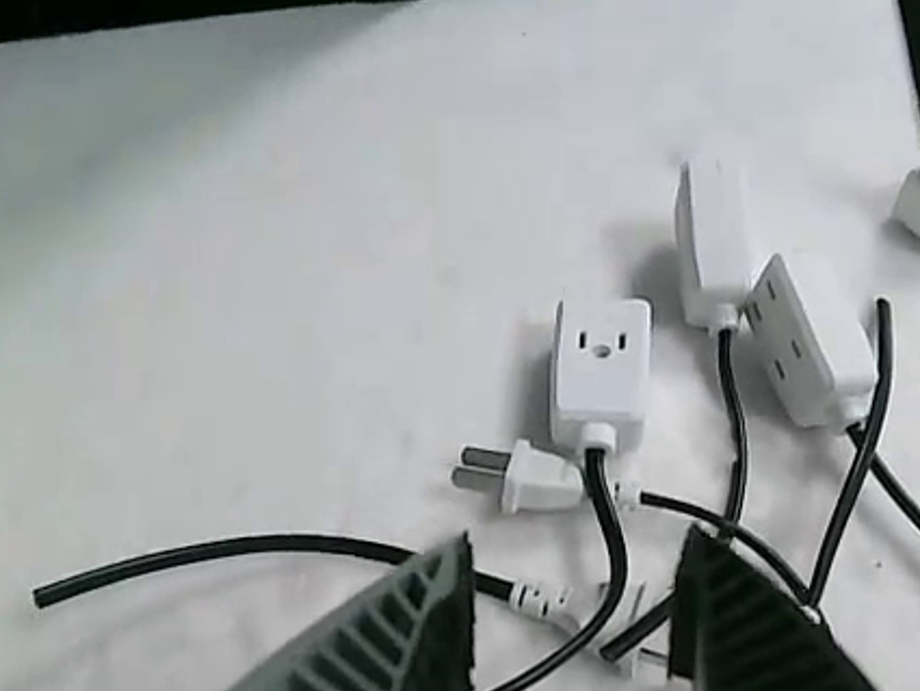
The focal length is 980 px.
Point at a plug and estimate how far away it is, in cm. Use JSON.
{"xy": [602, 336], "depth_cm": 26.8}
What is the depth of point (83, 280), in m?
0.289
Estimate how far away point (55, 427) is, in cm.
26.3
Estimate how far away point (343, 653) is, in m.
0.102
